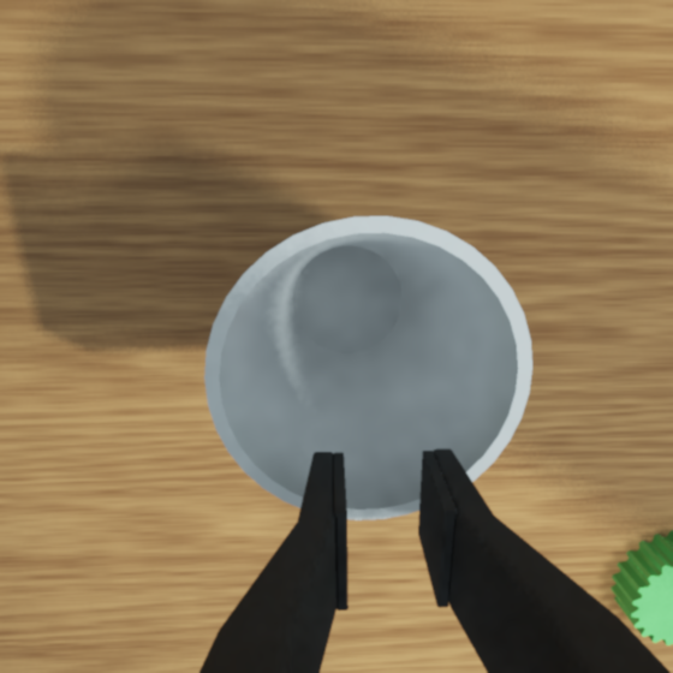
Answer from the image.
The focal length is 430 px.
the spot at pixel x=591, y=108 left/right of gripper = Right.
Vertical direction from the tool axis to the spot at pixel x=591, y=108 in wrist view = Up.
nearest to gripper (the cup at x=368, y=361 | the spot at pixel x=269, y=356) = The spot at pixel x=269, y=356.
